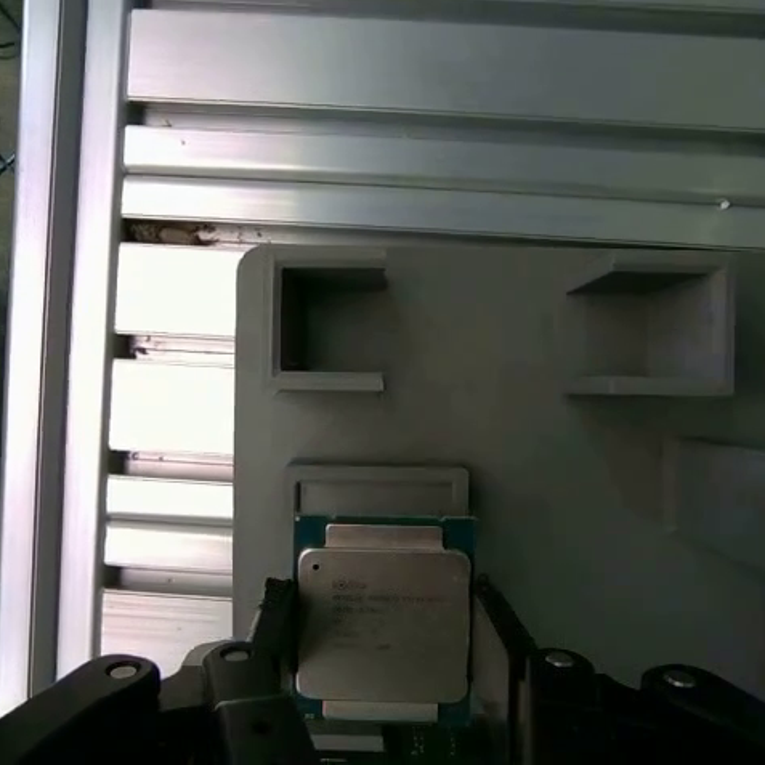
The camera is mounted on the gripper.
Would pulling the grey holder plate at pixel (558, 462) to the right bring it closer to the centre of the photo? no
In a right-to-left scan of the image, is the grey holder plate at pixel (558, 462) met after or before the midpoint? before
